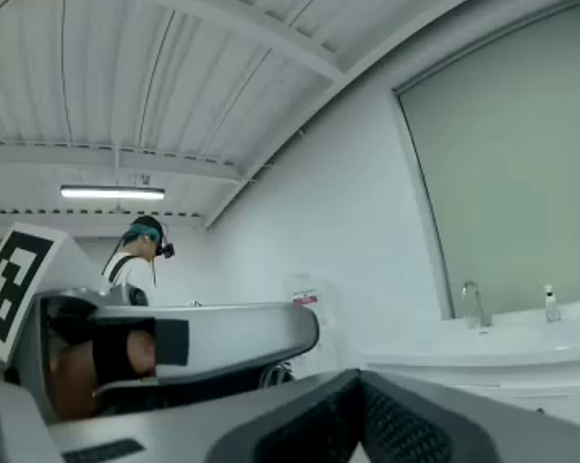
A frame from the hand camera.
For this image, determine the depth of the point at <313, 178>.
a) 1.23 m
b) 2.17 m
b
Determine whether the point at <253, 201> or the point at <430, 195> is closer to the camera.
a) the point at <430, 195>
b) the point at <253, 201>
a
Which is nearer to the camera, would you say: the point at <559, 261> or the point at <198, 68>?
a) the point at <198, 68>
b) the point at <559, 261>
b
